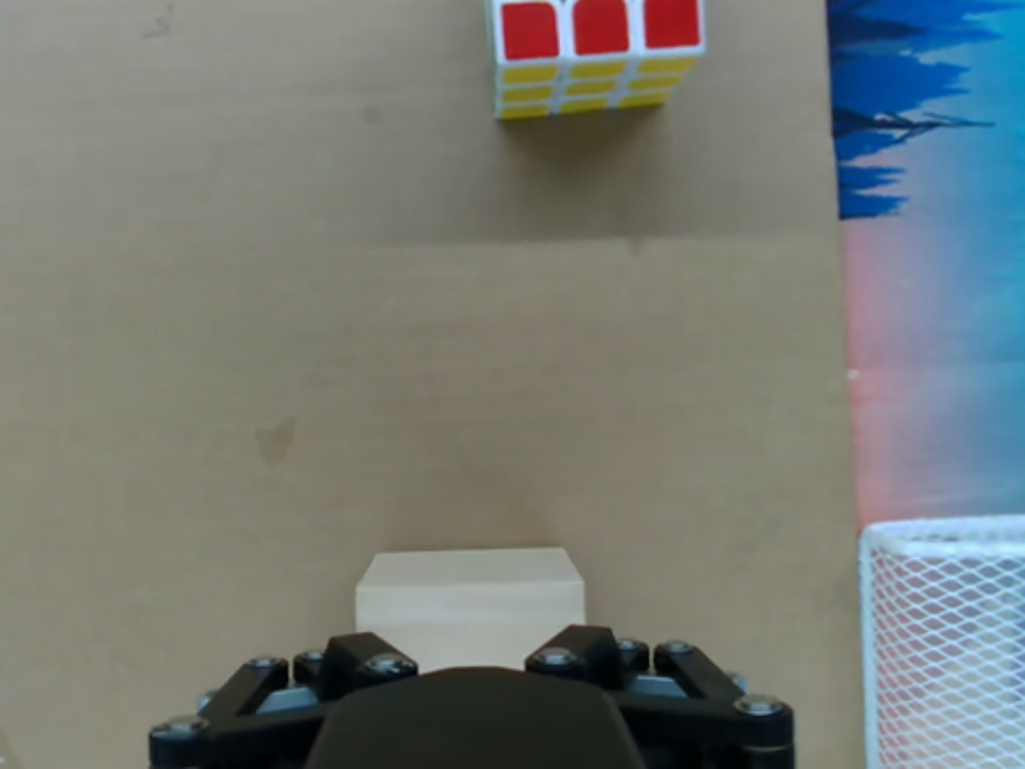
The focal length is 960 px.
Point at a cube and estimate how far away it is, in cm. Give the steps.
Location: (590, 54)
Edges: (494, 59), (695, 59)
Apparent span = 695 - 494 = 201 px
Real span ≈ 5.4 cm
Depth = focal length * real span / apparent span = 960 * 5.4 / 201 = 25.8 cm
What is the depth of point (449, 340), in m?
0.314
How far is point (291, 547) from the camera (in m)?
0.317
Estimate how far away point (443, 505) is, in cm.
31.6
